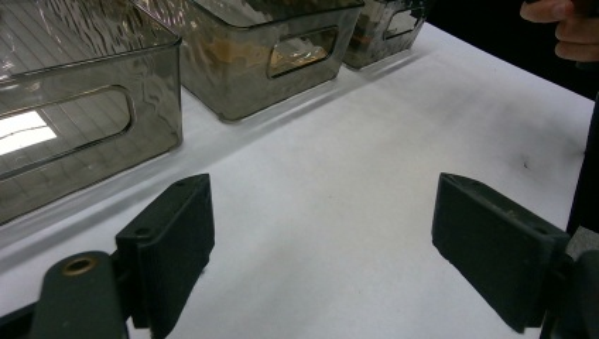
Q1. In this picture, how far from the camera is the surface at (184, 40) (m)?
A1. ~0.221 m

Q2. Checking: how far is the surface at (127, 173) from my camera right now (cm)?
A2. ~18.9 cm

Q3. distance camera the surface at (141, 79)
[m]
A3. ~0.155 m

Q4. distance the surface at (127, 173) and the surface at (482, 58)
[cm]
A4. ~52.1 cm

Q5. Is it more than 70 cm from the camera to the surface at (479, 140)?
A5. nope

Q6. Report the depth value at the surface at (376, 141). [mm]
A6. ~267 mm

